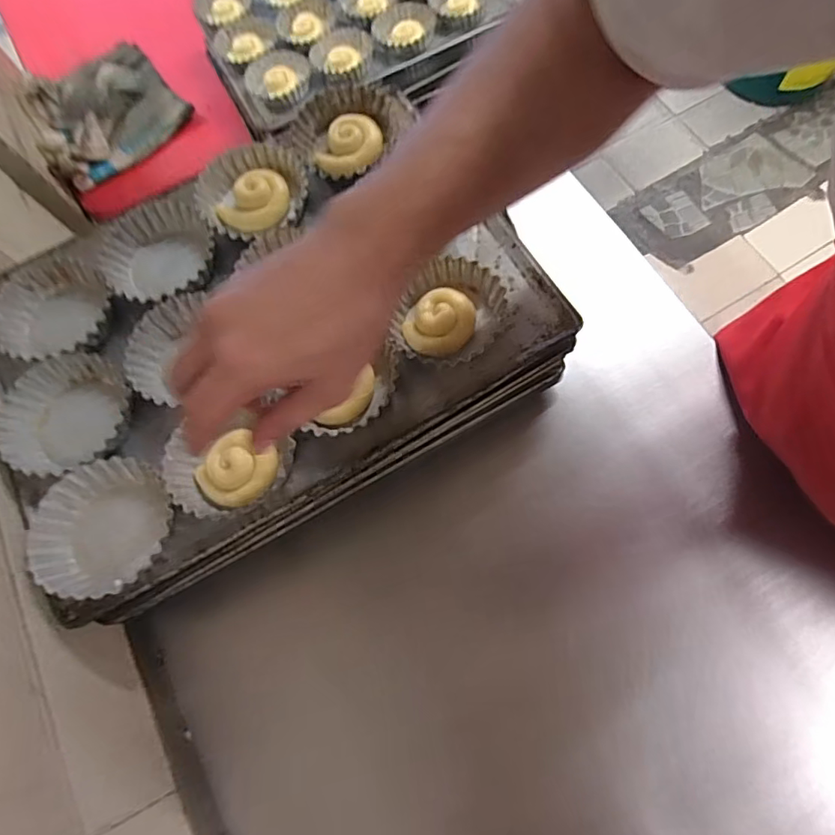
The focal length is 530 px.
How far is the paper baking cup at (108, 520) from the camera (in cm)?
39.8
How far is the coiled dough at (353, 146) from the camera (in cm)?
49.5
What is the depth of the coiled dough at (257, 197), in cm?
48.6
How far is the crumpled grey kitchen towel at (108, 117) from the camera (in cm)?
89.3
